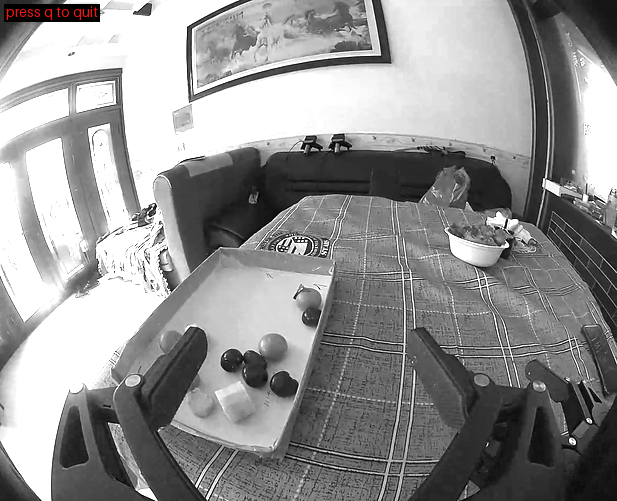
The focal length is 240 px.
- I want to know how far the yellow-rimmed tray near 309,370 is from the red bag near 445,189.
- 118cm
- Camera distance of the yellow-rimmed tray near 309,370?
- 23cm
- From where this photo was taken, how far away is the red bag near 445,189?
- 104cm
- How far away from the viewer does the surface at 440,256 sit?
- 43cm
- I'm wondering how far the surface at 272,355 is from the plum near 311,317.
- 8cm
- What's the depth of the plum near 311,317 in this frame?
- 32cm
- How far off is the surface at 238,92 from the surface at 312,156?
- 99cm
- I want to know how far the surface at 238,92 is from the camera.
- 168cm
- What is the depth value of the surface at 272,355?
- 26cm
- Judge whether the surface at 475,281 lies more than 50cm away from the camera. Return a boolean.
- False
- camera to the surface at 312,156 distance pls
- 163cm
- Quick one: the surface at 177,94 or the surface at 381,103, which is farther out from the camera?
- The surface at 177,94
